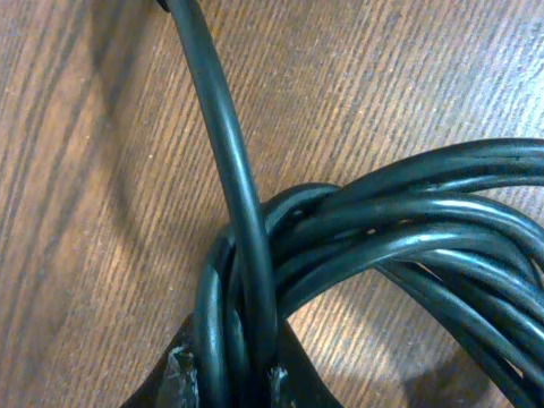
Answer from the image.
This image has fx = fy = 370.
(1) what is distance of the surface at (95,105) to the camera
Answer in cm.
Solution: 11.5
(2) what is distance of the surface at (173,357) to the camera
Answer in cm.
Solution: 6.9
(3) what is distance of the surface at (440,324) to the camera
Answer in cm.
Solution: 11.1
(4) what is distance of the surface at (45,316) to the camera
Answer in cm.
Solution: 12.2
(5) what is distance of the surface at (84,33) to the camera
Answer in cm.
Solution: 11.3
(6) what is distance of the surface at (490,342) to the camera
Answer in cm.
Solution: 9.5
(7) Determine the distance from the surface at (95,105) to the surface at (440,324). Answer in cm.
Solution: 12.6
(8) How far does the camera sit from the surface at (541,39) in cm?
Solution: 10.4
